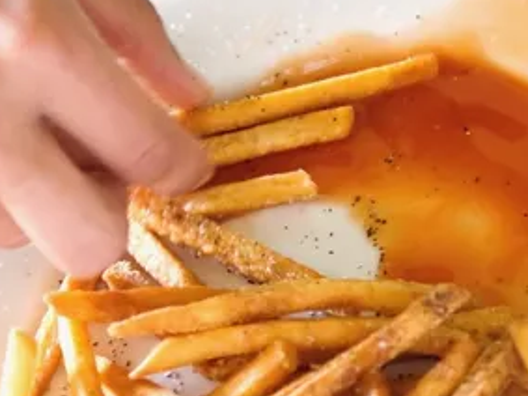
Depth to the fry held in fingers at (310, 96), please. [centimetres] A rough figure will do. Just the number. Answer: 45
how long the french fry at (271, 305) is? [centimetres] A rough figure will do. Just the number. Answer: 8
